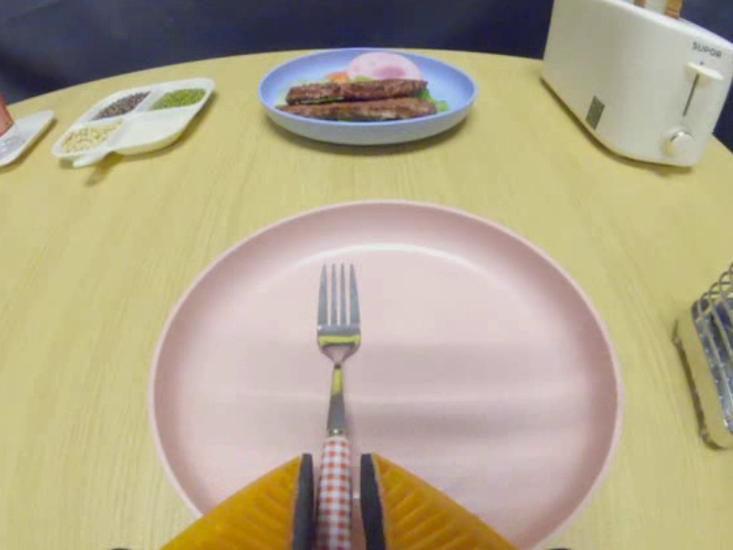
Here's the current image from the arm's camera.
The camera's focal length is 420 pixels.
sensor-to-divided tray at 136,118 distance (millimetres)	341
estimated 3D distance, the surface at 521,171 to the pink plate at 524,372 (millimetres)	198
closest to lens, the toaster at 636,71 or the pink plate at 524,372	pink plate
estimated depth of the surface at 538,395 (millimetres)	172
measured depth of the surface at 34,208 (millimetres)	285
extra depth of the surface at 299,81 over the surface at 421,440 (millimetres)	220
